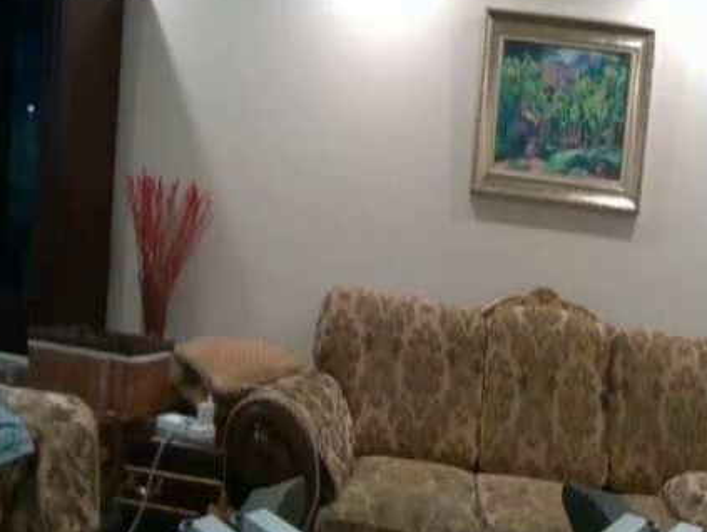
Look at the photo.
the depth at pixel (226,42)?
about 2.90 m
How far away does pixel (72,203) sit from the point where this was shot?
about 2.68 m
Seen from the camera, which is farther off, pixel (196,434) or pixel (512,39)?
pixel (512,39)
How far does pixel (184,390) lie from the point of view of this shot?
about 2.35 m
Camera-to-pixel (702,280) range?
about 2.46 m
